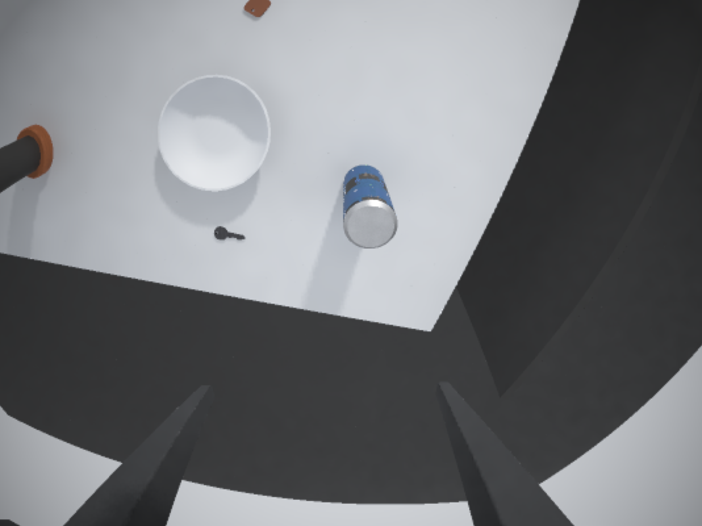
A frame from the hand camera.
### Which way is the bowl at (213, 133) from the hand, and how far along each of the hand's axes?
left: 0.160 m, up: 0.132 m, forward: 0.325 m

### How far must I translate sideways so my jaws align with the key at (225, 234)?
left: 0.169 m

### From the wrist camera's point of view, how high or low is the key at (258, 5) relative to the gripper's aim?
up: 0.284 m

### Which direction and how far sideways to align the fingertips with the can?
right: 0.028 m

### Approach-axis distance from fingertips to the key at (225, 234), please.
0.369 m

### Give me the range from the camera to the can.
0.293 m

